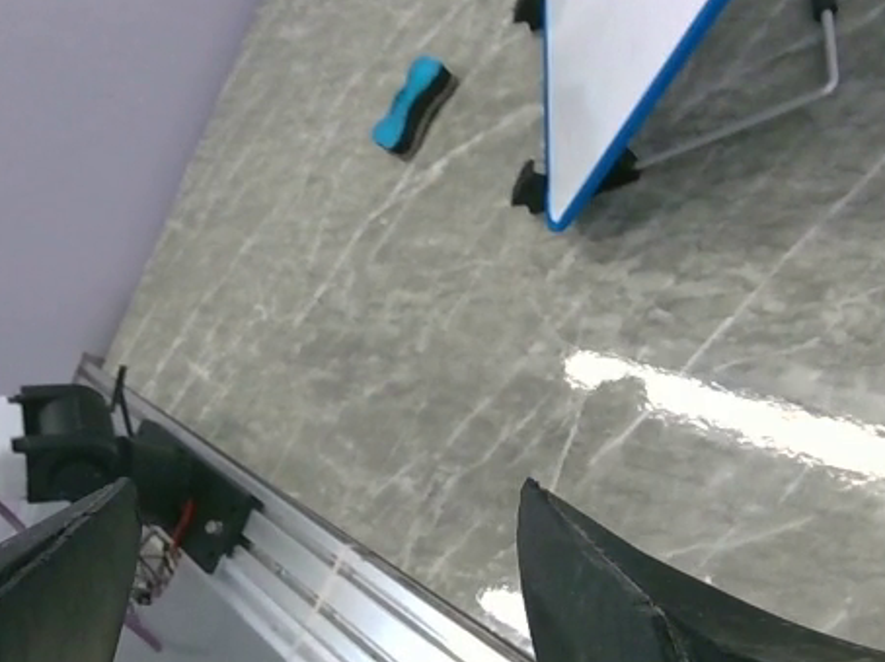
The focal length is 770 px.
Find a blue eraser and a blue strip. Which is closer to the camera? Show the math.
Blue eraser: at (429, 84), depth ≈ 55.8 cm
Blue strip: at (712, 10), depth ≈ 27.8 cm
Comparison: 27.8 < 55.8
Closer to the camera: blue strip
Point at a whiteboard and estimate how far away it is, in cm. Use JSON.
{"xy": [630, 6], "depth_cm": 35.4}
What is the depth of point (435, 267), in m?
0.526
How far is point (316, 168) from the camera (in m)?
0.664
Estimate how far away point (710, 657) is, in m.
0.069
